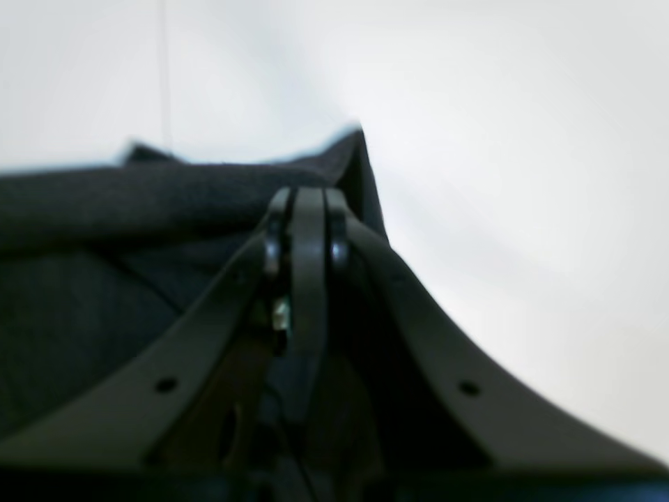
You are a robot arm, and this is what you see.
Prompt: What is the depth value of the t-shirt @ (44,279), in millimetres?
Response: 196 millimetres

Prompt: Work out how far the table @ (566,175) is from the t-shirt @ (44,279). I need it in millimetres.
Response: 274 millimetres

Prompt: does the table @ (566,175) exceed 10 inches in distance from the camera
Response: no

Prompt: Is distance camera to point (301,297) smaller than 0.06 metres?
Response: no

